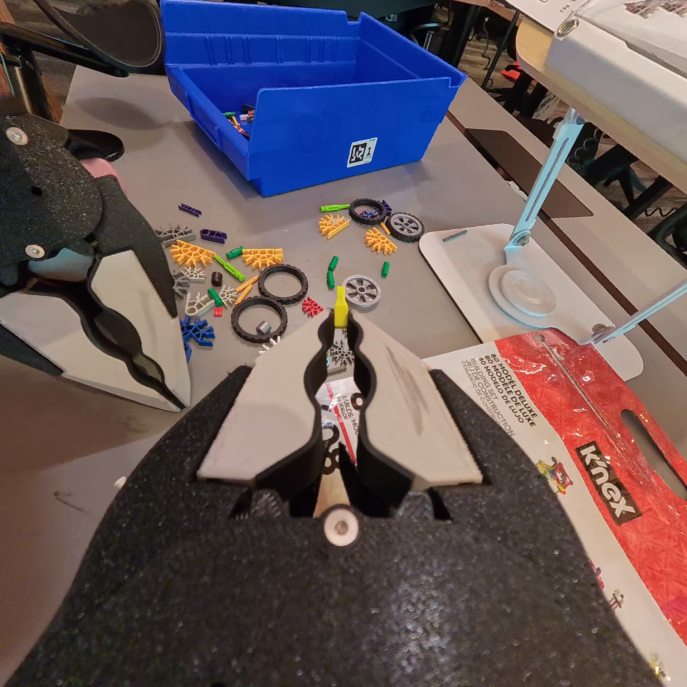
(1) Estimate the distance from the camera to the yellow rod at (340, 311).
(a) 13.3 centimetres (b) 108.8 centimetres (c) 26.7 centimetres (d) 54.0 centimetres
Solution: a
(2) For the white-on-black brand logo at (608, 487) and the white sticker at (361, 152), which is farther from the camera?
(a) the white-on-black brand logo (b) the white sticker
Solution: b
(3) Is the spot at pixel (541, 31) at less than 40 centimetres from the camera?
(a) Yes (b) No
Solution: a
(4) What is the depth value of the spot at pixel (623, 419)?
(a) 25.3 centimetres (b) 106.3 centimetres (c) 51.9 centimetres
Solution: a
